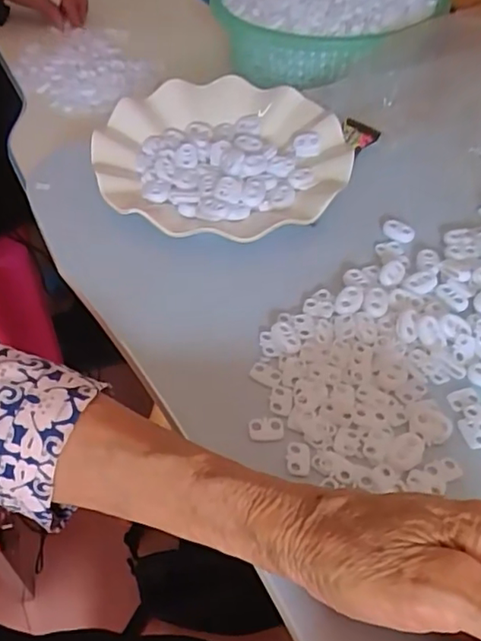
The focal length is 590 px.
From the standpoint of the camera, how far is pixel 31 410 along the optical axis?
26.8cm

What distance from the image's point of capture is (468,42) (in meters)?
0.508

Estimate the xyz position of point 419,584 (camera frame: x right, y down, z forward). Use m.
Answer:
(0.059, 0.087, 0.192)

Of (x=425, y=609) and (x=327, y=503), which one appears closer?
(x=425, y=609)

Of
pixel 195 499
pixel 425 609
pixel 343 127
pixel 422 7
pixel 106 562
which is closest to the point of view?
pixel 425 609

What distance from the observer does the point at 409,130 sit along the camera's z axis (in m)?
0.487

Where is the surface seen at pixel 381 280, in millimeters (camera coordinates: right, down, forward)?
(89, -25, 384)

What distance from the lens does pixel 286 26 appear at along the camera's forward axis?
0.612 meters

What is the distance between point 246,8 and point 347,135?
0.254 meters

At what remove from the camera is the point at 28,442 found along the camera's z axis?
0.263 m

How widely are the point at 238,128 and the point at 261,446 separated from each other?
274 mm

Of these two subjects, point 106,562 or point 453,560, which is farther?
point 106,562

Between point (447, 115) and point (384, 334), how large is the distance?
0.223 meters

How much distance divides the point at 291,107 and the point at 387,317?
21.5 centimetres

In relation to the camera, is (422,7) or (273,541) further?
(422,7)

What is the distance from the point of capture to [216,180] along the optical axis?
16.41 inches

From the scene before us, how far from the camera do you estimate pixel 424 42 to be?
0.530 metres

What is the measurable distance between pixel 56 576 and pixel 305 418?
83.0cm

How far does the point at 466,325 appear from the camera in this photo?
0.359 metres

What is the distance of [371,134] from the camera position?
0.475 m

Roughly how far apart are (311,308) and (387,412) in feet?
0.268

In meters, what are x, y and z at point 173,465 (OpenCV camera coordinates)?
(-0.029, 0.063, 0.252)

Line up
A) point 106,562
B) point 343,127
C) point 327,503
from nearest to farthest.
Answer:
1. point 327,503
2. point 343,127
3. point 106,562
